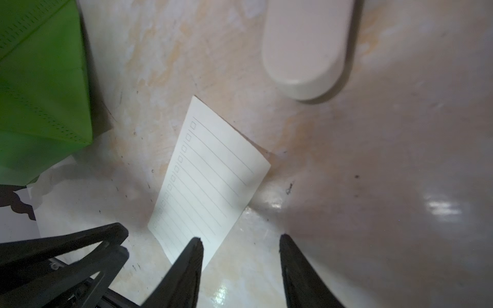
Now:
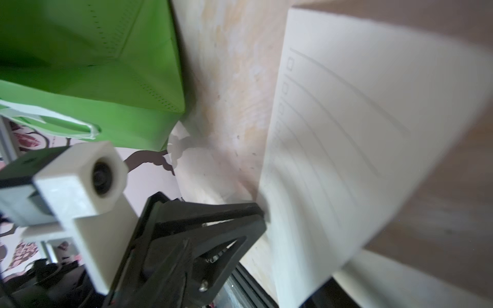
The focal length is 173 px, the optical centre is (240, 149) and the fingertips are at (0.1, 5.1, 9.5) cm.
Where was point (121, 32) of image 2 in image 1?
[4, 41]
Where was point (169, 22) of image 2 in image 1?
[80, 51]
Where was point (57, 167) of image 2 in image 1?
out of view
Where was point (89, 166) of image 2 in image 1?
out of view
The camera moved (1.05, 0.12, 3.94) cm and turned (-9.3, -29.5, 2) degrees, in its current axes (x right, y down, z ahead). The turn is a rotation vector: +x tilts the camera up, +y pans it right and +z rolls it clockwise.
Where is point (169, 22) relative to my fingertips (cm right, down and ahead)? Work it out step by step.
In image 1: (80, 51)
Lens distortion: small
Without the rotation = (80, 51) rotated by (9.3, 29.5, -2) degrees = (190, 47)
Shift in y = 47 − 22 = 25 px
Pixels from centre = 47 − 149 = -102 px
Depth = (focal length × move down − pixels from centre × move ahead) ÷ shift = (173 × 0.12 − (-102) × 3.94) ÷ 25 = (20.76 − (-401.88)) ÷ 25 = 422.64 ÷ 25 = 16.9 cm
Right of the camera ≈ -7.0 cm
Down from the camera ≈ -11.6 cm
From the fingertips = (right, down, depth) − fingertips = (-7.0, -11.6, 16.9) − (0.1, 5.1, 9.5) = (-7.1, -16.7, 7.4) cm
Between the fingers? no
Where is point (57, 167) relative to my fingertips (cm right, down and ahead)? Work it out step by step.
In image 1: out of view, so can't triangulate
Depth ≈ 8.2 cm
Right of the camera = (x − centre x) × depth ÷ focal length = (57 − 240) × 8.2 ÷ 173 = -8.7 cm
Down from the camera = (y − centre y) × depth ÷ focal length = (167 − 149) × 8.2 ÷ 173 = 0.9 cm
From the fingertips = (right, down, depth) − fingertips = (-8.7, 0.9, 8.2) − (0.1, 5.1, 9.5) = (-8.8, -4.2, -1.3) cm
Between the fingers? no
